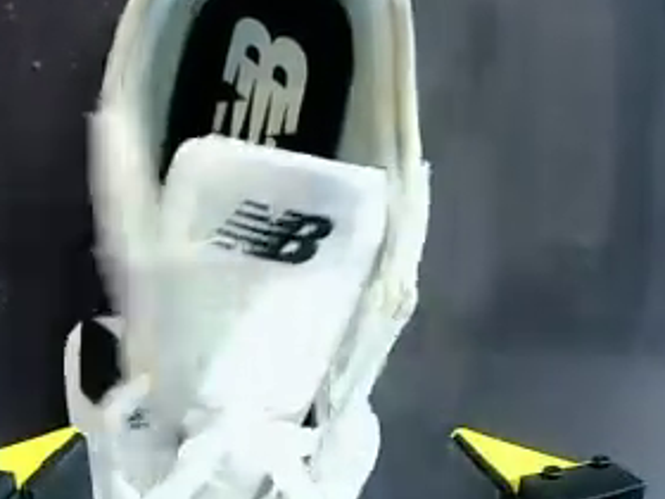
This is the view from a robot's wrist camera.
What is the depth value of the black insole at (x=262, y=79)? No need to be exact. Reply in plain English. 15cm, roughly.
checking depth order, the point at (x=60, y=338) or the point at (x=542, y=386) nearer the camera? Reply in plain English. It looks like the point at (x=60, y=338) is nearer.
Say the depth of the point at (x=464, y=371). No need to be exact. Reply in plain English. The depth is 24cm.
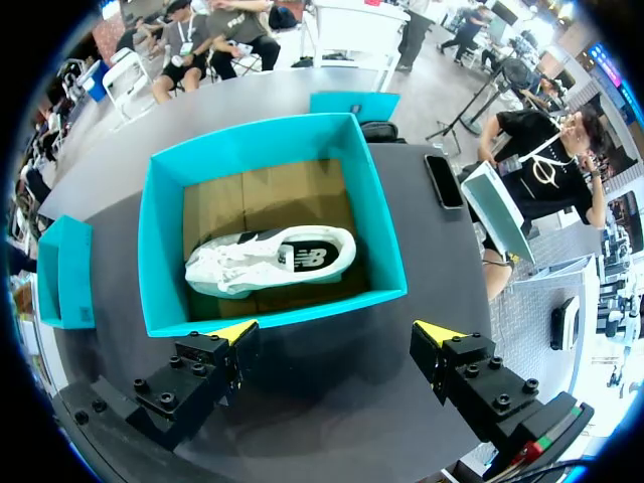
What is the depth value of the white shoe at (x=267, y=262)? No need to be exact. Reply in plain English. 28cm, roughly.
checking depth order, the point at (x=215, y=340) or the point at (x=439, y=188) nearer the camera? Reply in plain English. It looks like the point at (x=215, y=340) is nearer.
Say the depth of the point at (x=276, y=216). No need to be exact. Reply in plain English. The depth is 39cm.
